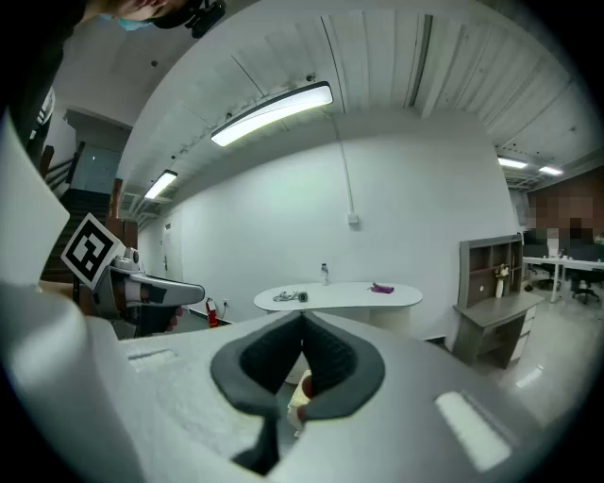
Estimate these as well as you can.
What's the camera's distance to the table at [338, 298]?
That's 0.92 m.
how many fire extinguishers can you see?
there is one fire extinguisher.
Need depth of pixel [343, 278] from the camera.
Roughly 1.30 m from the viewpoint.
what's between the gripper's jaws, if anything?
something reddish-brown and cream, mostly hidden
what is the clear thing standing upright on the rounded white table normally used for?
it's a bottle, normally used for holding water or another drink.
